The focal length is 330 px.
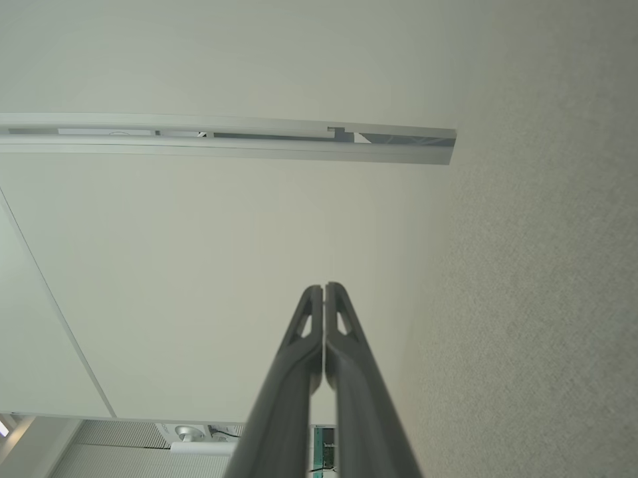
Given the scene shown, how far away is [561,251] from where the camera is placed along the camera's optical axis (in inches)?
6.96

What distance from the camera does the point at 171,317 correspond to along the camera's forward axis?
88.7 centimetres

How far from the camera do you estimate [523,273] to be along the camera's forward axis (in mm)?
209

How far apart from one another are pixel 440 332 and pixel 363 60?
0.508 meters

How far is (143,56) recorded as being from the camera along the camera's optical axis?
2.059ft

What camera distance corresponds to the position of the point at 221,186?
72.5 cm

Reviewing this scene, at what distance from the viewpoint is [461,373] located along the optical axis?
0.280 m

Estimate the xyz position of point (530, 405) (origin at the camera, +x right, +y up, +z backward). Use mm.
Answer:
(130, -103, -189)

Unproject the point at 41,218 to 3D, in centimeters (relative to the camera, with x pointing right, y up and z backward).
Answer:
(-64.5, 4.7, -75.3)

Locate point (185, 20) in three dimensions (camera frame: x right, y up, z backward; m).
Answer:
(-0.236, 0.385, -0.598)

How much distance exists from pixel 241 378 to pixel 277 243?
503 millimetres

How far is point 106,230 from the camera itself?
0.765 metres

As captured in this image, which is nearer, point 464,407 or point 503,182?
point 503,182

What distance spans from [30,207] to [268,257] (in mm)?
550

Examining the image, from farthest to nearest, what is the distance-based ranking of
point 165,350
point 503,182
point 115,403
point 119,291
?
point 115,403 > point 165,350 > point 119,291 > point 503,182

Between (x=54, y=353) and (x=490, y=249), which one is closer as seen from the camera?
(x=490, y=249)

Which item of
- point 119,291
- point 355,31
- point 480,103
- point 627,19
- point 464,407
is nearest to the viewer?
point 627,19

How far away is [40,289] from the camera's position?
0.840 meters

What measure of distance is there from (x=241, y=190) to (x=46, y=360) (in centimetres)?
86.0

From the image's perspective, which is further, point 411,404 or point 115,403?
point 115,403

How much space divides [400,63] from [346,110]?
0.124 m

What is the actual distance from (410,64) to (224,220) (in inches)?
19.40

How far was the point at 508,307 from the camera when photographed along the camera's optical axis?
22.1 centimetres
